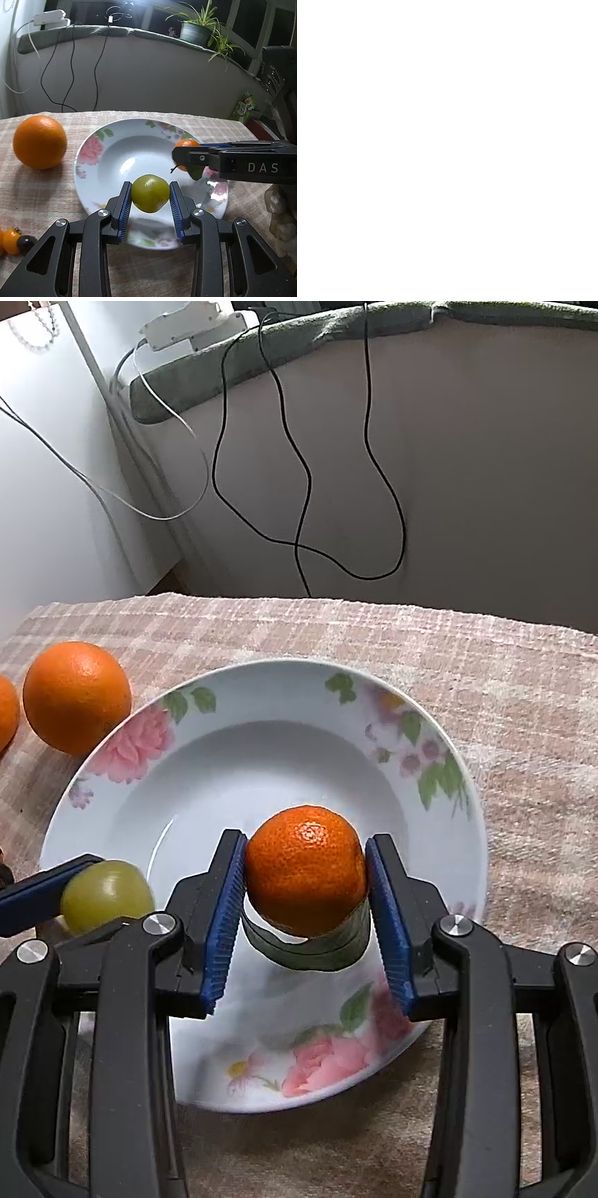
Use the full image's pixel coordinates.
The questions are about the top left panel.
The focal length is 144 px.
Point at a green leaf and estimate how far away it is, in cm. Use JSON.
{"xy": [195, 173], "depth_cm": 15.5}
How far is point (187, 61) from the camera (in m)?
0.510
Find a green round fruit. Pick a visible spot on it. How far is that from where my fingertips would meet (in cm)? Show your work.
Where the fingertips would meet: pixel (150, 186), depth ≈ 13.1 cm
Green round fruit: pixel (150, 193), depth ≈ 10.5 cm
Forward = object depth − fingertip depth = 10.5 − 13.1 = -2.6 cm
Right of the fingertips ≈ 0.0 cm
Down from the fingertips ≈ -0.1 cm
Straight-line distance = √(forward² + right² + down²) = √((-2.6)² + 0.0² + (-0.1)²) = 2.6 cm
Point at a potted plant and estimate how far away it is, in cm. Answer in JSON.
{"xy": [194, 31], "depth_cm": 46.2}
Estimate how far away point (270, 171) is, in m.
0.062
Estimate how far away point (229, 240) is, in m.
0.062
